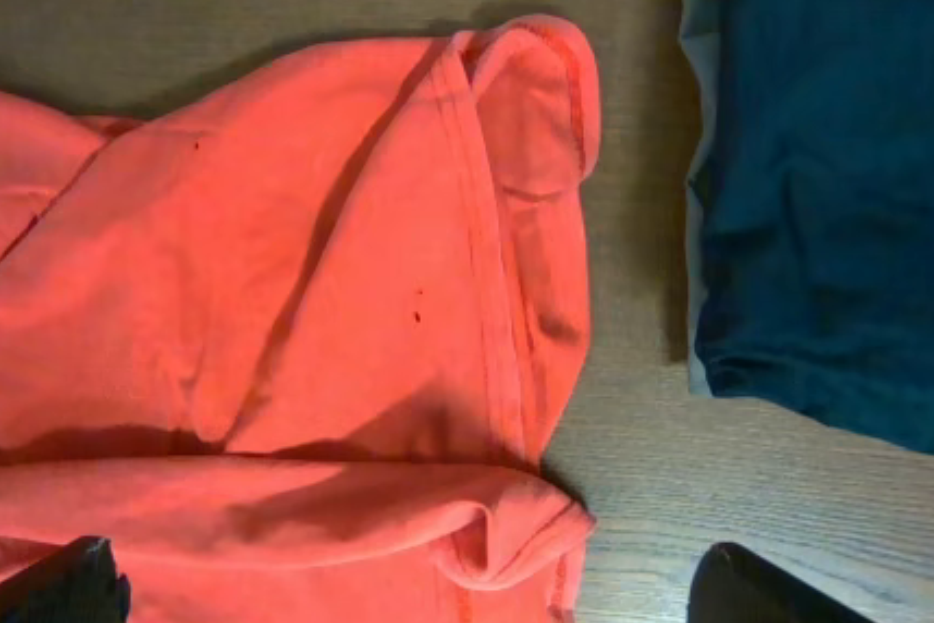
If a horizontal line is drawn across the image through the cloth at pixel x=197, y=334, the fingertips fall below it.
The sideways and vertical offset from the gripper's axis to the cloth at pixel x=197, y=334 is 0.10 meters to the left and 0.07 meters down.
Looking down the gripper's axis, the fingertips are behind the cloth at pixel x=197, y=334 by 0.22 meters.
